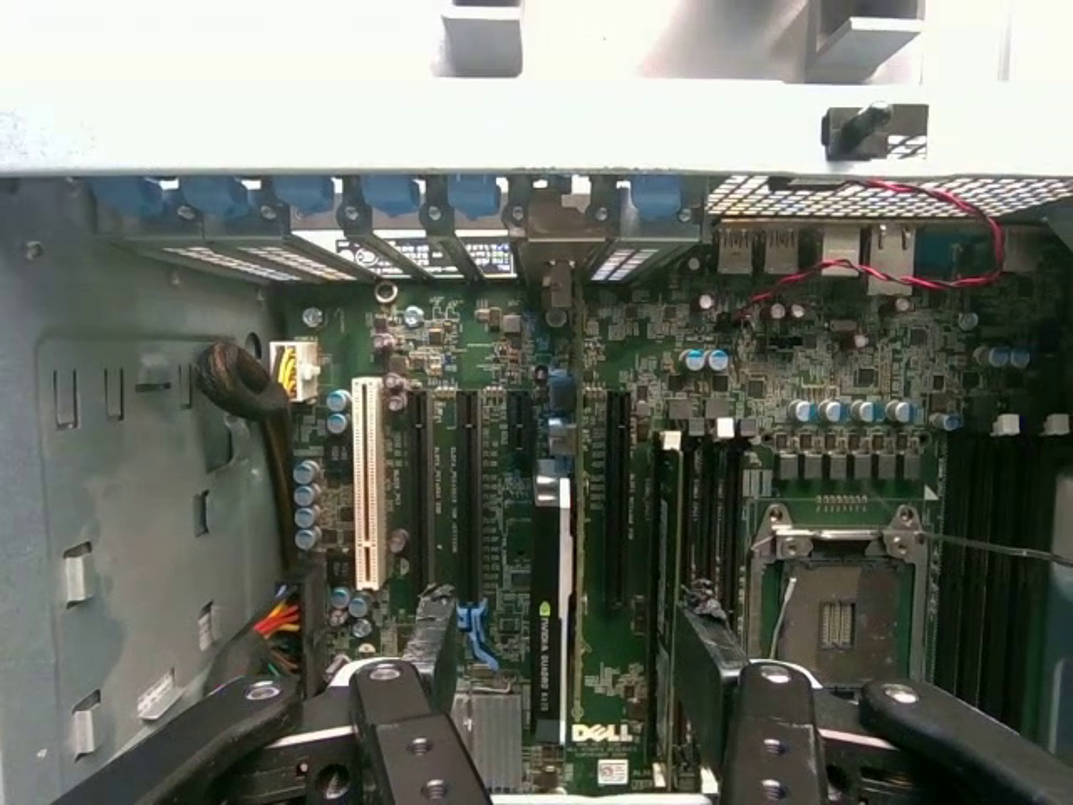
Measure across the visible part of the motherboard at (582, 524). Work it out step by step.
Real size ≈ 27.3 cm
Opposite edges: (299, 544), (946, 499)
Apparent size = sqrt((946 - 299)^2 + (544 - 499)^2) = 649 px
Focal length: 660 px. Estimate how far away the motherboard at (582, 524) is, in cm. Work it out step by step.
Depth = focal length * real size / apparent size = 660 * 27.3 / 649 = 27.8 cm
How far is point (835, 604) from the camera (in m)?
0.28
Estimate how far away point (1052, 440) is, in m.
0.27
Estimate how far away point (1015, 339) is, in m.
0.27
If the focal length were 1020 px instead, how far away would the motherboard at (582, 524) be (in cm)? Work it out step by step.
Depth = focal length * real size / apparent size = 1020 * 27.3 / 649 = 42.9 cm
